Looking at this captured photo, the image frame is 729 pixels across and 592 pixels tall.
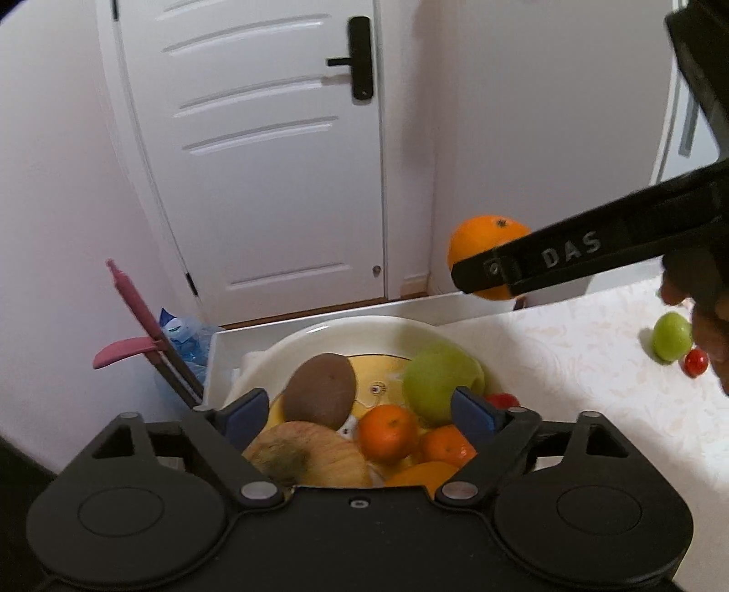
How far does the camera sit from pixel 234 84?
77.4cm

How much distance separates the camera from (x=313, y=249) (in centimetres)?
122.5

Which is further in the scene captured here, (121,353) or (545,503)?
(121,353)

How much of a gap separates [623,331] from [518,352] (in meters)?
0.145

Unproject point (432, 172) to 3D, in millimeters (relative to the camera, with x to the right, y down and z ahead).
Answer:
(252, -501, 1101)

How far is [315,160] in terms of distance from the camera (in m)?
0.995

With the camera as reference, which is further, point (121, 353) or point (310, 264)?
point (310, 264)

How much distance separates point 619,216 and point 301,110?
3.361 feet

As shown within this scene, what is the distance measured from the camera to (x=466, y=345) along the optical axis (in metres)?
0.287

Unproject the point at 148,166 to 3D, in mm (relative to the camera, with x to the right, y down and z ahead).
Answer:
(-681, -477, 861)

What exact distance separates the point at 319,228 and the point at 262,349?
0.966m

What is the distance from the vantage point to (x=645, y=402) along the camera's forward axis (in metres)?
0.223

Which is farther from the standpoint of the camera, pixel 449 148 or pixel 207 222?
pixel 207 222

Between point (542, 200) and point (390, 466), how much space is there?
62.4cm

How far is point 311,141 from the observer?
37.37 inches

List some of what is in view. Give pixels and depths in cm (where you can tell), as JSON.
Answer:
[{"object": "kiwi", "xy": [321, 391], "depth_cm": 21.4}, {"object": "cherry tomato", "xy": [696, 361]}, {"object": "red tomato", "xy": [501, 401]}, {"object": "cream bowl", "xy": [346, 329], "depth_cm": 26.8}, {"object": "small green fruit", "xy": [670, 337]}, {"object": "reddish apple", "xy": [310, 458], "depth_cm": 15.2}]

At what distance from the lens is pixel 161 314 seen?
3.351 ft

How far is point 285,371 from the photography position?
0.250 m
